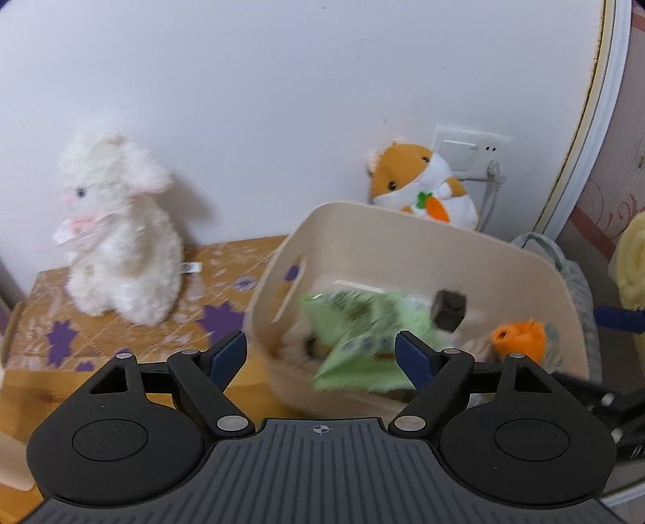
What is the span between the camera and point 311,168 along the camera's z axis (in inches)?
16.00

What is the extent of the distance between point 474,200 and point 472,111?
7.38 inches

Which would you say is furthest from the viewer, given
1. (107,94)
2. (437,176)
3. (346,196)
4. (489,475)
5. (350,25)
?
(346,196)

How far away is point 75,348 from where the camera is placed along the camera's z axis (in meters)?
0.289

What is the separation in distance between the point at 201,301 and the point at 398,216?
26.3 cm

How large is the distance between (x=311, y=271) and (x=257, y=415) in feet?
0.562

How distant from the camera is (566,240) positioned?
1.914 ft

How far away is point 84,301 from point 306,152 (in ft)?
1.176

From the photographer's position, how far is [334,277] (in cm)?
36.5

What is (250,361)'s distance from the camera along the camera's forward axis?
12.41 inches

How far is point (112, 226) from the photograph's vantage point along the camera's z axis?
0.828 feet

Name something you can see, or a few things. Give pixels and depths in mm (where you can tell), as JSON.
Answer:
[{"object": "beige plastic bin", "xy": [363, 226], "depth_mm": 329}, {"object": "small black box", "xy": [450, 308]}, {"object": "white plush rabbit", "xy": [117, 238], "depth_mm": 257}, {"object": "green snack packet", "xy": [363, 335], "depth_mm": 192}, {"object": "orange cloth pouch", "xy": [520, 339], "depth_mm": 225}]

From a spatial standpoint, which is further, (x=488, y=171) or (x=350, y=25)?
(x=488, y=171)

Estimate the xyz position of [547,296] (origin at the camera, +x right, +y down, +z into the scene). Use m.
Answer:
(0.260, 0.029, 0.281)

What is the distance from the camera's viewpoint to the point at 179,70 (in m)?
0.243

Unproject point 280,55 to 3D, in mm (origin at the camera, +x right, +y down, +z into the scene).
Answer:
(-50, -243, 276)

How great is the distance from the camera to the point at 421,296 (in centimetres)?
36.7

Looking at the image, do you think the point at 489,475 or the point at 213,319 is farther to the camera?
the point at 213,319
